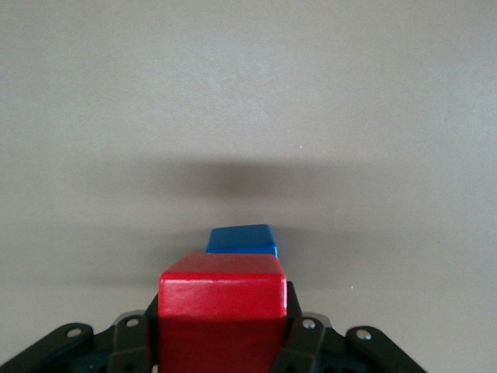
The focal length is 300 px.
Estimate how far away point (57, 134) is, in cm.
23.1
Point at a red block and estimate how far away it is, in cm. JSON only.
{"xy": [223, 302], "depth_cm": 11.9}
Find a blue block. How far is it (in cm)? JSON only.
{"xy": [244, 238], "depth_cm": 22.1}
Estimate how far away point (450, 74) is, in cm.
23.6
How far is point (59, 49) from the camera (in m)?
0.22
